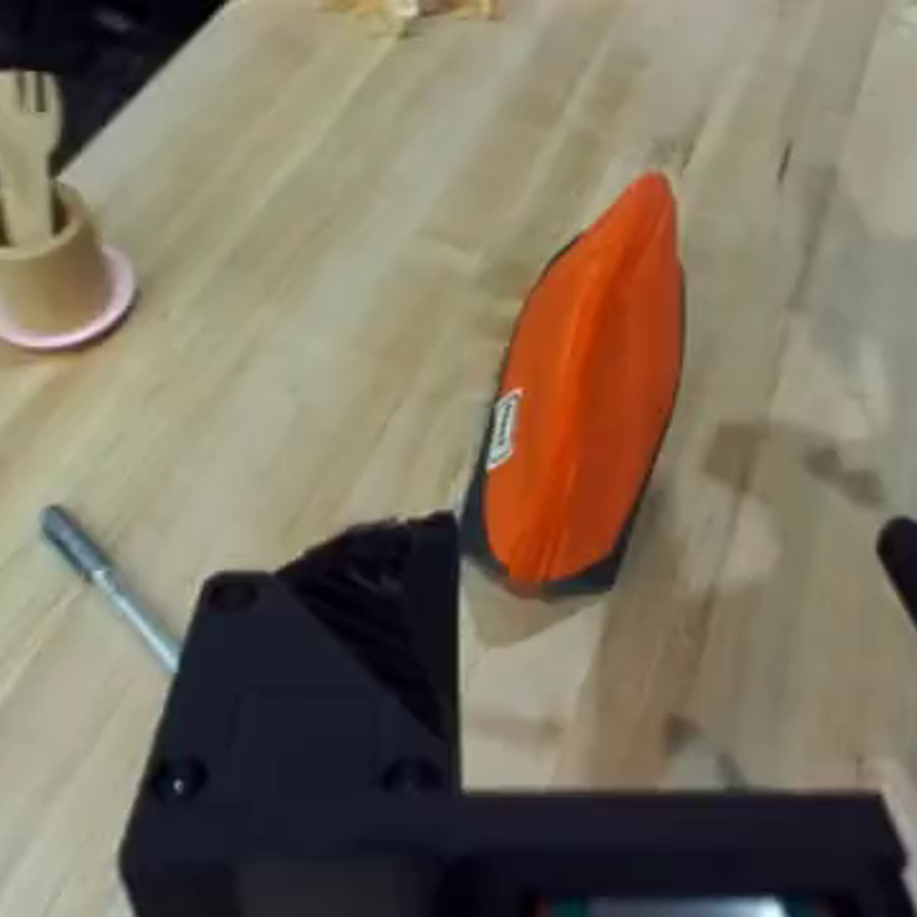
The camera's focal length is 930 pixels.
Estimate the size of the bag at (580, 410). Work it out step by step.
Actual span ≈ 22.1 cm
Endpoints: (524, 597), (653, 170)
Span in the image = √((653 − 524)² + (597 − 170)²) = 446 px
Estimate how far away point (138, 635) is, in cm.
41.5
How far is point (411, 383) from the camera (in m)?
0.50
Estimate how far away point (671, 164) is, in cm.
60.0
